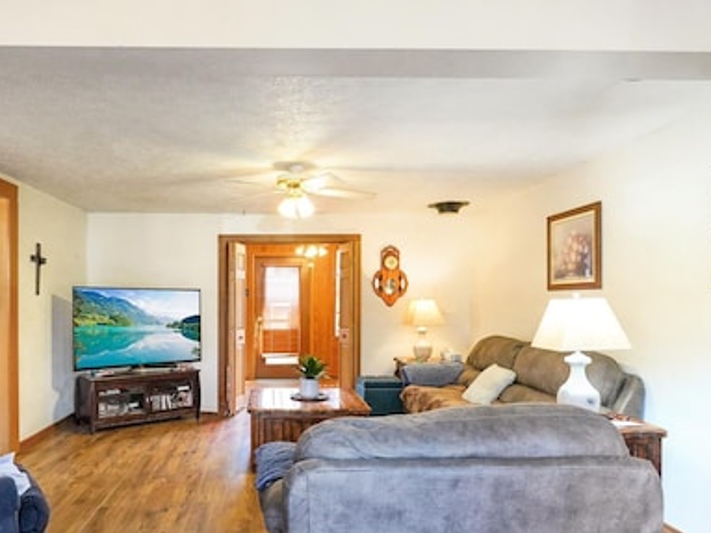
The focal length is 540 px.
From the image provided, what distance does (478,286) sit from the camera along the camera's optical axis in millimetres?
6039

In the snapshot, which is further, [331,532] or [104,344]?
[104,344]

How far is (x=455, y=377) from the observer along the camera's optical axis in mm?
5287

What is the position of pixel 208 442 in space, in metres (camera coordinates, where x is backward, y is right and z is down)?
(-4.57, -1.32, 1.58)

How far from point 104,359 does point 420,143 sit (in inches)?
141

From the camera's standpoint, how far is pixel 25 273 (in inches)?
168

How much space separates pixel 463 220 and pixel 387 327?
57.4 inches

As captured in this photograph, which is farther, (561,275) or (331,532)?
(561,275)

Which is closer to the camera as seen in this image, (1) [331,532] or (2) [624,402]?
(1) [331,532]

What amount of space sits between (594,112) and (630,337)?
1414 millimetres

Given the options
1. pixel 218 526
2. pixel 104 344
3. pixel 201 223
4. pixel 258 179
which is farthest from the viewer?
pixel 201 223

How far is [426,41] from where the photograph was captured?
1.64 m

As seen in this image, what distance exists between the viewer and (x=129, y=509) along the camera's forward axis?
302cm

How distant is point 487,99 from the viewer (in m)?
2.79

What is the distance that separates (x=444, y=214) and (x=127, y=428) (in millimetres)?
3916

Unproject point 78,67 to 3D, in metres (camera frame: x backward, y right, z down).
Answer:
(-1.62, -0.86, -0.61)

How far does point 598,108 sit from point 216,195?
309 centimetres

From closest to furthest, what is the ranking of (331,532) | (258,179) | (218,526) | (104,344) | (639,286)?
(331,532) < (218,526) < (639,286) < (258,179) < (104,344)

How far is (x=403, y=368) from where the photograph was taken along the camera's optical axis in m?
5.32

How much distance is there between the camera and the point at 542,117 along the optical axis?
311 cm

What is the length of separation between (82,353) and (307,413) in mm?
2505

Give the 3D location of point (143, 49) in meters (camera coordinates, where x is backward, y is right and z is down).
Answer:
(-1.54, -0.62, -0.62)

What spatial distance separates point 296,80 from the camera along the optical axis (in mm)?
2470
